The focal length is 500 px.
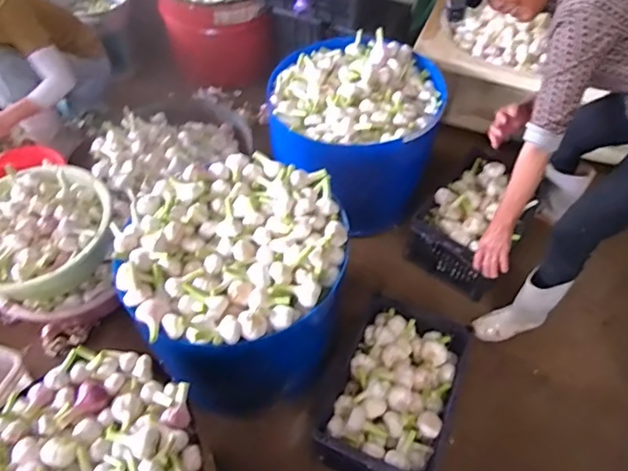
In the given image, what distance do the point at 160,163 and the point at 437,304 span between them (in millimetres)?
1081

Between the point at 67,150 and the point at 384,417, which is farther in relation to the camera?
the point at 67,150

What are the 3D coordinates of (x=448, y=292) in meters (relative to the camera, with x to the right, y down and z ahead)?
(0.457, 0.191, 1.695)

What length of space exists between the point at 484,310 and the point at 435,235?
1.000 feet

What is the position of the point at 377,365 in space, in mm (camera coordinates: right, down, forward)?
(168, 342, 1331)

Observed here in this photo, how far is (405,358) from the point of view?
1.331 meters

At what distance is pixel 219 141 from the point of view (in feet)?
6.168

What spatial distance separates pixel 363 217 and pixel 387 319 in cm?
42.5

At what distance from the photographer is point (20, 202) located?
1376 millimetres

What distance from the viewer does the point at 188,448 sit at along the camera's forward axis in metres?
0.950

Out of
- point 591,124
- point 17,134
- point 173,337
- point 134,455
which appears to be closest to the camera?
point 134,455

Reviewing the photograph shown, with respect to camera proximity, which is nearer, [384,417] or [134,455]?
[134,455]

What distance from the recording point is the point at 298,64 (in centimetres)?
168.7

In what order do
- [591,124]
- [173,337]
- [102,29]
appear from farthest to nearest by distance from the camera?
[102,29] → [591,124] → [173,337]

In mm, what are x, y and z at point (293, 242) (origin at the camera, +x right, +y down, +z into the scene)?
(-50, 17, 1216)

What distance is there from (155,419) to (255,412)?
463 mm

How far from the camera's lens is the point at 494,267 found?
1.268 metres

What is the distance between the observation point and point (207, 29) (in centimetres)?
209.2

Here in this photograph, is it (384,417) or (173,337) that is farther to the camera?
(384,417)

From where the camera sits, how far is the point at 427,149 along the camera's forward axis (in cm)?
163.6

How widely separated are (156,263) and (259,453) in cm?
60.1

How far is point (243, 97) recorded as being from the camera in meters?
2.215

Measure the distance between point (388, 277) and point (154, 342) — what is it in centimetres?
95.0
